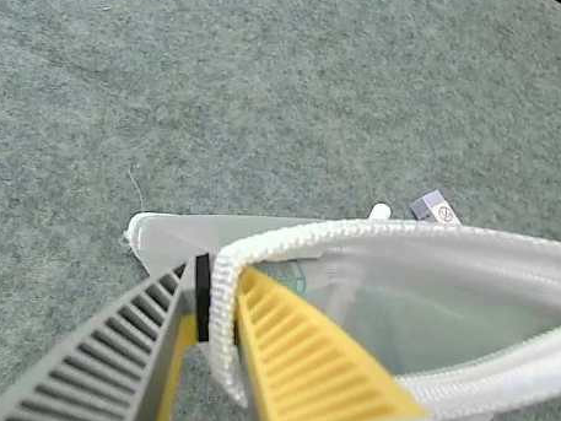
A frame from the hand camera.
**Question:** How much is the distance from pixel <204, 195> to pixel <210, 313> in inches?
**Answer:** 7.8

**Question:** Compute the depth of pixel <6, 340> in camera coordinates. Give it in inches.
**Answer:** 10.4

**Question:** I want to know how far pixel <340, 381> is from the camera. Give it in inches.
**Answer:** 3.8

